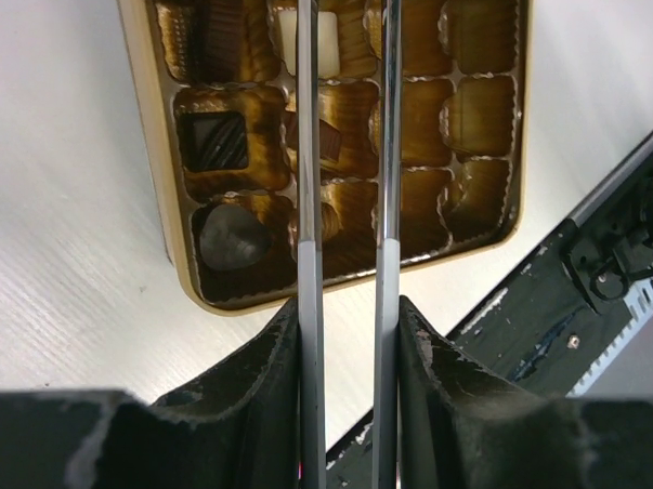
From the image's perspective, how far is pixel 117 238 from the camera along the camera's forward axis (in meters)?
0.24

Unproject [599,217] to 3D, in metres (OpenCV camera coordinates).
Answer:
(0.208, -0.020, 0.342)

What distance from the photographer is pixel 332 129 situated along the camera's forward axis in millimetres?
218

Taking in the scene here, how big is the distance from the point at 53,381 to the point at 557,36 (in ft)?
1.24

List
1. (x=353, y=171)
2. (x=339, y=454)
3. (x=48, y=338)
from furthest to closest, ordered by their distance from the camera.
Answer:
(x=339, y=454)
(x=48, y=338)
(x=353, y=171)

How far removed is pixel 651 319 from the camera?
387 mm

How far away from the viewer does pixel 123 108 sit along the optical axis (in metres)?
0.24

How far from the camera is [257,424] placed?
62 millimetres

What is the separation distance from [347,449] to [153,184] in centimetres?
19.9

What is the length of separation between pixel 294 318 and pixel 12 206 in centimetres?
17.6

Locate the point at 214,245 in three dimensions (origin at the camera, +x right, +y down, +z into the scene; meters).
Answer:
(-0.046, 0.000, 0.197)

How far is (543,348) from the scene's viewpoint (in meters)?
0.34

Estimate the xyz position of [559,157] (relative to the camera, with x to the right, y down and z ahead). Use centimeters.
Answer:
(17.1, -6.4, 33.3)

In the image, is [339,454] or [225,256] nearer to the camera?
[225,256]

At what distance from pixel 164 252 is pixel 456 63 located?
0.581 ft

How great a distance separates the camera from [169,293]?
0.25 metres

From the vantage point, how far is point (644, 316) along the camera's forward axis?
0.38 meters

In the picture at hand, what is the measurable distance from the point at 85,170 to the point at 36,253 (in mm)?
46

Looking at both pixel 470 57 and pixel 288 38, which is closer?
pixel 288 38

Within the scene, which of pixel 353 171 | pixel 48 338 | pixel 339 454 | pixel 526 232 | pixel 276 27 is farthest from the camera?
pixel 526 232

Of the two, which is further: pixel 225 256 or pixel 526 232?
pixel 526 232

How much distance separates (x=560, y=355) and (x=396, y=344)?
29.9 centimetres

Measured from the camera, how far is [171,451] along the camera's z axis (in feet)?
0.14
